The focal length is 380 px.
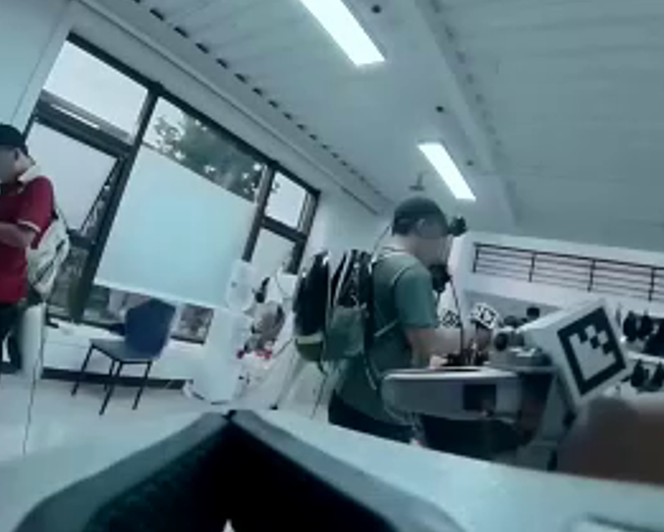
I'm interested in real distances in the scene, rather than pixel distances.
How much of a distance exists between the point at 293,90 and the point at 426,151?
4.146 feet

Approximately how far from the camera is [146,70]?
2658 millimetres

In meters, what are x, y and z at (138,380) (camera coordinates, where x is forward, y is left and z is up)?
(2.942, 1.597, -1.021)

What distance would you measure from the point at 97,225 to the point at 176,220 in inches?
30.63

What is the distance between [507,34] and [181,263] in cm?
313.8

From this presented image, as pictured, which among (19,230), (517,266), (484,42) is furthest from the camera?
(517,266)

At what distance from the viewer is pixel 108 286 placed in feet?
9.250

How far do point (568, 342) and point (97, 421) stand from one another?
261.1 centimetres

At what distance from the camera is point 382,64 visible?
2.613 meters

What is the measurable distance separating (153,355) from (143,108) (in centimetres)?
207.4

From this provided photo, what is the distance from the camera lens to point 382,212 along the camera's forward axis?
5566mm

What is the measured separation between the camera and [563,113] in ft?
8.521

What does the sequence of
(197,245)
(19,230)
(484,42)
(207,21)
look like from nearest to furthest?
(19,230)
(484,42)
(207,21)
(197,245)

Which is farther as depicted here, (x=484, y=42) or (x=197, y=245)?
(x=197, y=245)

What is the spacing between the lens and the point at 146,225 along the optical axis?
3.034 metres

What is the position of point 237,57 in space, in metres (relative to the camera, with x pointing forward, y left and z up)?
(2.828, 0.716, 1.732)

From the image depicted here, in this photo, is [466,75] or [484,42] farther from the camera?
[466,75]

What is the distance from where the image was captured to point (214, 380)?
3.352 metres

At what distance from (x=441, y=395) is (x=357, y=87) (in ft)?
10.223

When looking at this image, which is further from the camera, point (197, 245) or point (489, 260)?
point (489, 260)

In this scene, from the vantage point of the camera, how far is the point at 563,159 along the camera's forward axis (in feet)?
10.531

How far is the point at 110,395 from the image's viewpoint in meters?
2.526

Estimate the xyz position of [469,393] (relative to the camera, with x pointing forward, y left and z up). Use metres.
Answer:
(0.280, -0.101, -0.092)
